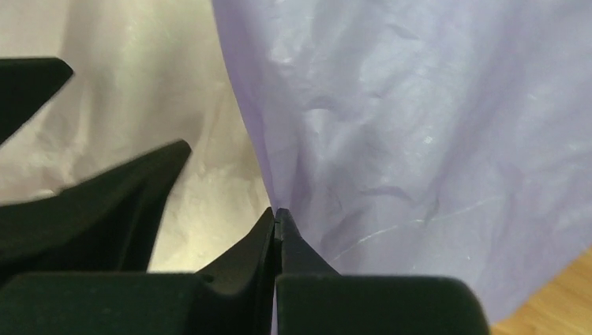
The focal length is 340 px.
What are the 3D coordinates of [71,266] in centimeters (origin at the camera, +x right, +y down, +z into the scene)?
(-7.5, 3.3, 11.1)

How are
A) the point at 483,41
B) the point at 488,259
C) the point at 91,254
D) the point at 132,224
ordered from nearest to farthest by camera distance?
1. the point at 91,254
2. the point at 132,224
3. the point at 483,41
4. the point at 488,259

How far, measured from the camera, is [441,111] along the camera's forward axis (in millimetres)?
179

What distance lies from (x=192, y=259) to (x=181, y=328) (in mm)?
207

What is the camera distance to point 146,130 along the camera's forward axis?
206 millimetres

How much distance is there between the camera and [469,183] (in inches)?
7.35

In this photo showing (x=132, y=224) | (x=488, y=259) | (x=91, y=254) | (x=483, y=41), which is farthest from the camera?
(x=488, y=259)

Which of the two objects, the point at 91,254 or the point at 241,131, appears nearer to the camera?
the point at 91,254

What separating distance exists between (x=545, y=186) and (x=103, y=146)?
0.261 metres

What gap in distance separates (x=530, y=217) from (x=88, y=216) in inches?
8.35

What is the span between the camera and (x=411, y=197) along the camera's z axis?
7.50 inches

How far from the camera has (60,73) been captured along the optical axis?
19.2 cm

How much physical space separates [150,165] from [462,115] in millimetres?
158

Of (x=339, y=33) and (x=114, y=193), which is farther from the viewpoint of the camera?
(x=339, y=33)

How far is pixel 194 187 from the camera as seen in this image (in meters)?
0.209

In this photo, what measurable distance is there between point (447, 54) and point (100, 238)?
0.587 ft

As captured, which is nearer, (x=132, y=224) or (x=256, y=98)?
(x=132, y=224)

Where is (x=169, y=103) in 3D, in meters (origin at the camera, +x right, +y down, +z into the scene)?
(-0.075, -0.038, 0.200)

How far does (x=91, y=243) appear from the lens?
120 millimetres

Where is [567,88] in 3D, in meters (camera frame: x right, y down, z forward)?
(0.136, -0.039, 0.171)

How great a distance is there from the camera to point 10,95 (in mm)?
173

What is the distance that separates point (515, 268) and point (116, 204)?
21.0 centimetres

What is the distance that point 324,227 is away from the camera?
0.647 ft
